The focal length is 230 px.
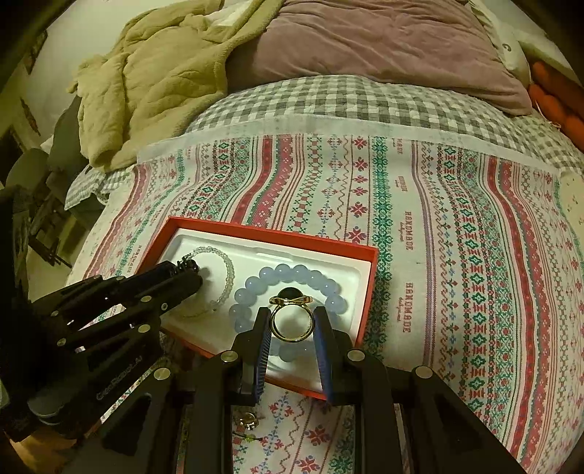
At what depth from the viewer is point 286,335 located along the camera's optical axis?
13.0cm

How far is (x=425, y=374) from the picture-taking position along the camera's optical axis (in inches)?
2.48

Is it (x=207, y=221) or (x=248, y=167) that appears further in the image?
(x=248, y=167)

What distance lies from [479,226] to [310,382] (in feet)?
0.687

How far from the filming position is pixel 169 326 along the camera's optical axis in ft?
0.490

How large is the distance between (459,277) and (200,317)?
0.689 feet

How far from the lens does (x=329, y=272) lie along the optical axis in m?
0.147

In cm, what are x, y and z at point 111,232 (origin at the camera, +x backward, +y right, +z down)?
(-32.1, -34.4, -4.7)

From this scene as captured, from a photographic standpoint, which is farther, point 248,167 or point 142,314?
point 248,167

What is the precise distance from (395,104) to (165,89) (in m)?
0.524

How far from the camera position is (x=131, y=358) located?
0.235 feet

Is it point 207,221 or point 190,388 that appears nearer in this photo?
point 190,388

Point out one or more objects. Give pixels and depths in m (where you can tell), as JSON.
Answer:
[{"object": "blue bead bracelet", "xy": [292, 272]}, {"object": "gold ring", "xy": [291, 321]}, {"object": "patterned cloth", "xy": [456, 237], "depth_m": 0.170}, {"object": "white tray", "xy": [256, 255], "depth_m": 0.166}]

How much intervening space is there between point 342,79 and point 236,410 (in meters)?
0.506

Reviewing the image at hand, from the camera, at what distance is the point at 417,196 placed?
0.200m

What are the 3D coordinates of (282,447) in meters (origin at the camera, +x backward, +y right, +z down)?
(-0.120, -0.008, 0.140)

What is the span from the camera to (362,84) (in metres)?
0.304

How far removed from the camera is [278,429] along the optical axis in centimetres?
12.9
